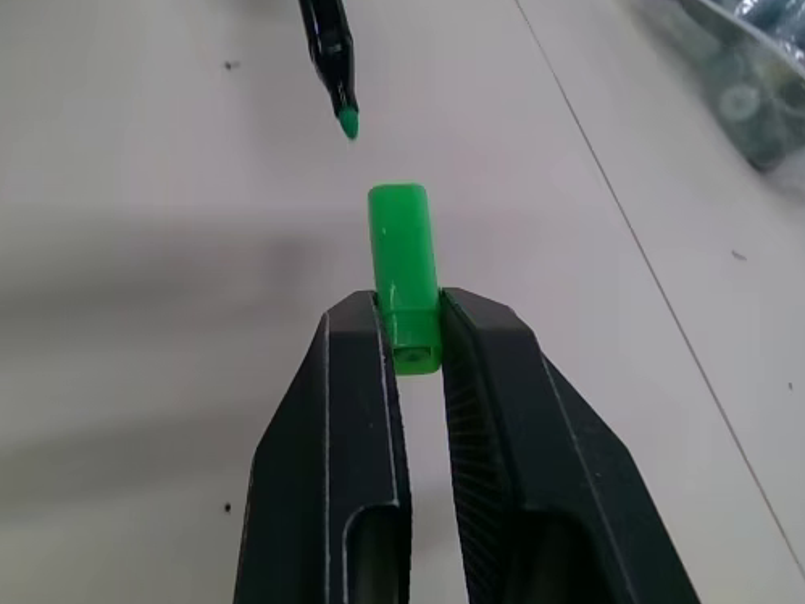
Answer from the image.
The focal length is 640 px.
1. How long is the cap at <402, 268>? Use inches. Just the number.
1.3
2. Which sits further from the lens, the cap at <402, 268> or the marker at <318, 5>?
marker
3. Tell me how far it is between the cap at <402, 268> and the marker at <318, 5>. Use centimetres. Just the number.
10.9
